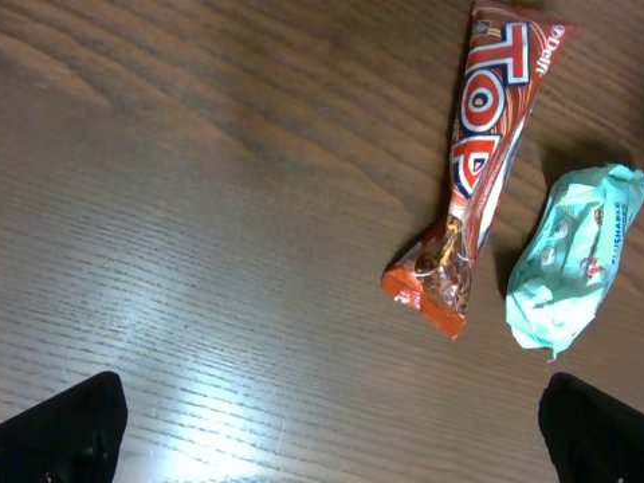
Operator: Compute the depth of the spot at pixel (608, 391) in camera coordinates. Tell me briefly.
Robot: Maybe 30.2 cm.
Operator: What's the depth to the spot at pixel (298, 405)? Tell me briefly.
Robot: Close to 26.6 cm.
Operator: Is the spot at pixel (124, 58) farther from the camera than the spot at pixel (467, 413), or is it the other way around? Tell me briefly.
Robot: That would be the spot at pixel (467, 413).
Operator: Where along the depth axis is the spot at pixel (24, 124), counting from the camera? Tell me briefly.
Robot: 21.3 cm or so.
